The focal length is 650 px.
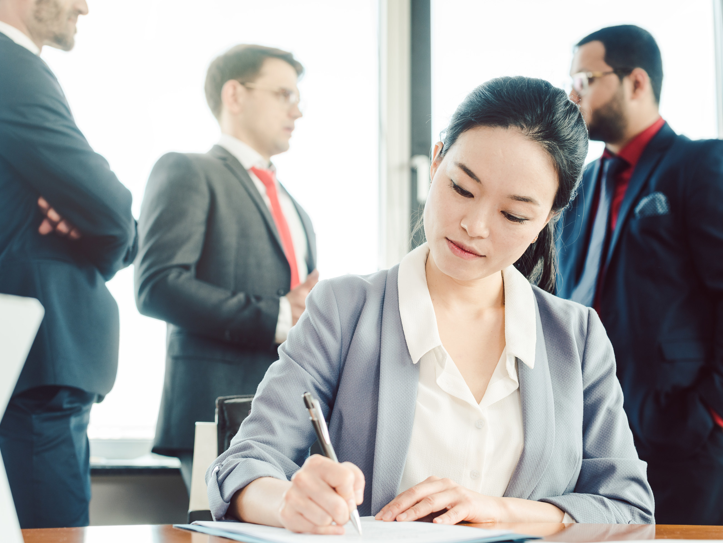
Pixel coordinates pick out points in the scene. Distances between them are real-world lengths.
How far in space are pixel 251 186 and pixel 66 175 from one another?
61 centimetres

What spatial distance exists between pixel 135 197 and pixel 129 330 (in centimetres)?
44

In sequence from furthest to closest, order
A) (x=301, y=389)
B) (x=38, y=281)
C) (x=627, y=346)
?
(x=627, y=346) → (x=38, y=281) → (x=301, y=389)

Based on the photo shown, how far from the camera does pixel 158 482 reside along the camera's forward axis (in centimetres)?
217

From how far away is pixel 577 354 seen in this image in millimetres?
1141

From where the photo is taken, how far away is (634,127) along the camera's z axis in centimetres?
232

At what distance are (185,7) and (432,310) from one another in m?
1.71

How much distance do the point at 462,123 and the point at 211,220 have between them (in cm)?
119

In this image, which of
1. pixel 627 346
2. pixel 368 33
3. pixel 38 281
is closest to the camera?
pixel 38 281

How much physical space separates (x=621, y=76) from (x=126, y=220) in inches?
69.5

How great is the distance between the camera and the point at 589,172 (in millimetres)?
2458

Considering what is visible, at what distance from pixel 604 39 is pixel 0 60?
6.53 ft

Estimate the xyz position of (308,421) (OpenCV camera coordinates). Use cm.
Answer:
(-8, 23, 101)

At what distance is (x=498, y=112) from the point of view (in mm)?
1110

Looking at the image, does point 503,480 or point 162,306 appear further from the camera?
point 162,306

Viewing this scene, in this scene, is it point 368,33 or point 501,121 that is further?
point 368,33

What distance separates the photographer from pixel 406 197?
8.68 feet

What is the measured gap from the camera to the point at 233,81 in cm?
226

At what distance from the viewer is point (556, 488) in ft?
3.42

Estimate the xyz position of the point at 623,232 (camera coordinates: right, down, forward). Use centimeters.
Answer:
(87, -13, 219)

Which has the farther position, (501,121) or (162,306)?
(162,306)

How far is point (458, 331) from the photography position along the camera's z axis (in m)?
1.20

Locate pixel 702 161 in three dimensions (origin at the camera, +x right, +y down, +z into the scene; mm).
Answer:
(1080, -347, 2088)
